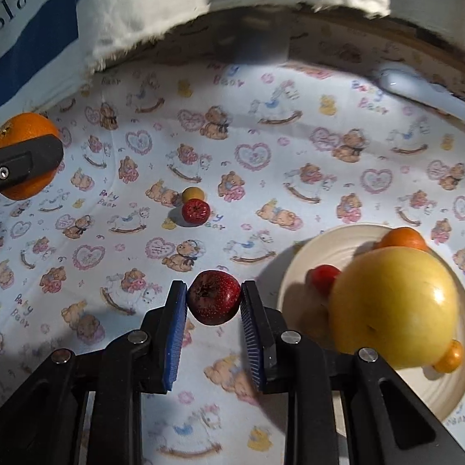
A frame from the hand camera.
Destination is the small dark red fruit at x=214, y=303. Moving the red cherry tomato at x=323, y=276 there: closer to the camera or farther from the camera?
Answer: Closer.
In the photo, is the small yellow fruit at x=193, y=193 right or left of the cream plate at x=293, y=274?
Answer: Left.
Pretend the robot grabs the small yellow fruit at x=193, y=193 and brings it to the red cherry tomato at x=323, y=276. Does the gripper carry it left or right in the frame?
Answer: Right.
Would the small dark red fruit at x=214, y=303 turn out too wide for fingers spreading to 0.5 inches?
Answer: Yes.
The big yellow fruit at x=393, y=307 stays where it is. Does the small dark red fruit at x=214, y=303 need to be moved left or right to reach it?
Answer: Right.
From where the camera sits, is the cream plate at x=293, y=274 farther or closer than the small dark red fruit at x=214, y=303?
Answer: Farther.
